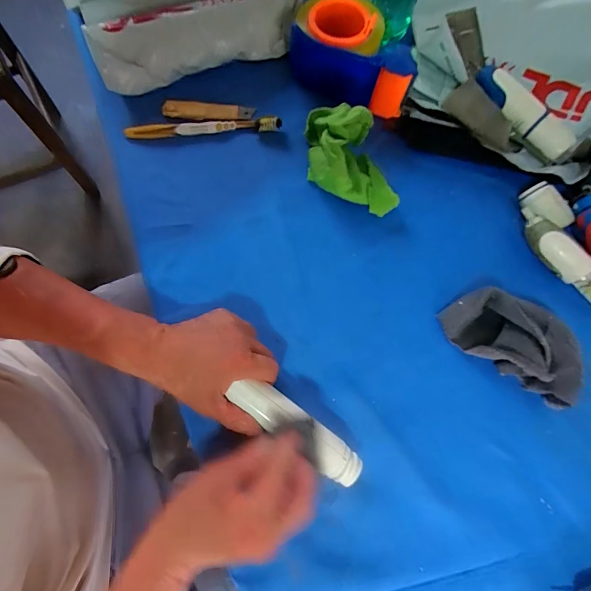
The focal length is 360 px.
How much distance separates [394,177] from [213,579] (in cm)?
50.4

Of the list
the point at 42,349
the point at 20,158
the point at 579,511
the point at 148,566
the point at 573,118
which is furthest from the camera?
the point at 20,158

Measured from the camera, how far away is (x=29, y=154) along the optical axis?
1.097m

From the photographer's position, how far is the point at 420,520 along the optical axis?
324 mm

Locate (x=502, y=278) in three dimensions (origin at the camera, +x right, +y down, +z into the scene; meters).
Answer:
(0.219, -0.016, 0.408)

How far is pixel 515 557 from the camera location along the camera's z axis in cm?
32.2

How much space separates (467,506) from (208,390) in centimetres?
25.6

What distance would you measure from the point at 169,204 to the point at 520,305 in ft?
1.240

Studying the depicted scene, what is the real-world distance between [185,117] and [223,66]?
0.085 m

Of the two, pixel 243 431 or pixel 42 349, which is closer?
pixel 243 431

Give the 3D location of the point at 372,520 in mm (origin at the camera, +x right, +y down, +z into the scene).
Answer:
(68, 205, 323)

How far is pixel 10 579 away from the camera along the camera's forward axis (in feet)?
0.732

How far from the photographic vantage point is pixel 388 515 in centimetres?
32.5

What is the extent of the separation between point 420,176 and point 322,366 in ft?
0.830

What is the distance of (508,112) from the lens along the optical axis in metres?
0.455

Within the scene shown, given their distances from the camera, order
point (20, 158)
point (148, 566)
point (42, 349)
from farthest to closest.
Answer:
point (20, 158) > point (42, 349) > point (148, 566)

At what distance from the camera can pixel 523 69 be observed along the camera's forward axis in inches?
18.65

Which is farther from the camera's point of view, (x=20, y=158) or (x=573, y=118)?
(x=20, y=158)

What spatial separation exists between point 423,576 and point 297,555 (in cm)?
11.0

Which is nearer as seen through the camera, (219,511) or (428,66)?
(219,511)

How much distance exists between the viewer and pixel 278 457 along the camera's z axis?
28.0 centimetres

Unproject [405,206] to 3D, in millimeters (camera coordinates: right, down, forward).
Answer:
(121, -99, 426)

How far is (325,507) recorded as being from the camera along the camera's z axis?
0.322 m
